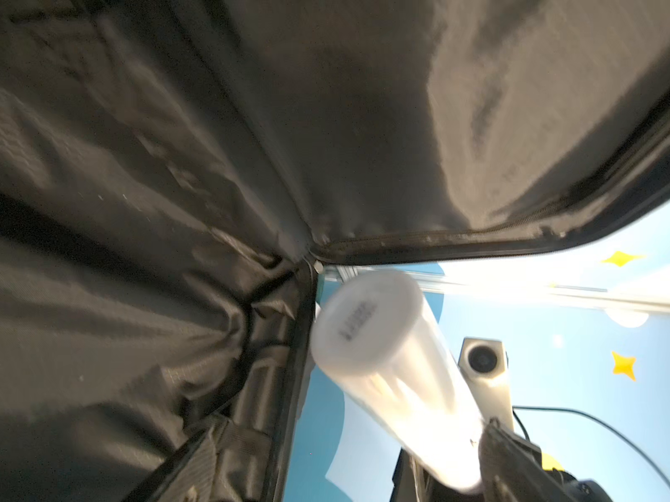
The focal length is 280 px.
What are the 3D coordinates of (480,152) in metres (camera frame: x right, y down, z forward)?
(0.106, -0.066, 0.201)

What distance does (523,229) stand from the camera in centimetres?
29.7

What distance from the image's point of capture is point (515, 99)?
16.2cm

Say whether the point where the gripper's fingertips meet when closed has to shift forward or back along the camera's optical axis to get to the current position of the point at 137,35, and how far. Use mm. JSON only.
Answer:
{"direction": "forward", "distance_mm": 22}

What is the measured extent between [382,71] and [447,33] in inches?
1.30

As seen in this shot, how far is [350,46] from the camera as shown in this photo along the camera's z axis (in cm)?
13.7

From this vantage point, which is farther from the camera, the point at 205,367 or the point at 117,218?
the point at 205,367

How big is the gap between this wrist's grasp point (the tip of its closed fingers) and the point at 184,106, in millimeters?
146

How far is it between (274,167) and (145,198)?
0.091m

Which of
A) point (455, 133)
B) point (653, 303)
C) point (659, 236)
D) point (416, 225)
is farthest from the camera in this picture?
point (653, 303)

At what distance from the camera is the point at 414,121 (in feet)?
0.580

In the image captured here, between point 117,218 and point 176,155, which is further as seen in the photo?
point 117,218

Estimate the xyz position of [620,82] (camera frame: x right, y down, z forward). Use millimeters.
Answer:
(165, -91, 158)

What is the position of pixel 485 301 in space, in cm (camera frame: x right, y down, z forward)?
(38.7, 12.4, 69.6)

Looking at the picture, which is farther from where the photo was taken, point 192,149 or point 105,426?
point 105,426

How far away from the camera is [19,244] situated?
0.154m

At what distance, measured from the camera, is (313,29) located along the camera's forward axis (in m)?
0.131

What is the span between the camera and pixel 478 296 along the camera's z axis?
27.68 inches

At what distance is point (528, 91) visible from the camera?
15.8cm

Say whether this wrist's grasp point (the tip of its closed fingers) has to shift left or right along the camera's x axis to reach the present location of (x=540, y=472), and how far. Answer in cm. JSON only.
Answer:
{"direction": "right", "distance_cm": 4.8}

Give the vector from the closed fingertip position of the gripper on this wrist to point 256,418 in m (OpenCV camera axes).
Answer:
(-0.084, 0.107, 0.196)

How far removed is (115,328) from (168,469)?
0.547ft

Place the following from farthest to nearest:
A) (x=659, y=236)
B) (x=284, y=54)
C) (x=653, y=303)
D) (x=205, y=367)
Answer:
(x=653, y=303) → (x=659, y=236) → (x=205, y=367) → (x=284, y=54)

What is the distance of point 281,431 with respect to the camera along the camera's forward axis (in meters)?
0.293

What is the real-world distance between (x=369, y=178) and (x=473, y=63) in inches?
4.12

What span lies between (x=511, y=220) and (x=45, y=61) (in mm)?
342

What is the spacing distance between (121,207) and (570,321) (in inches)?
33.62
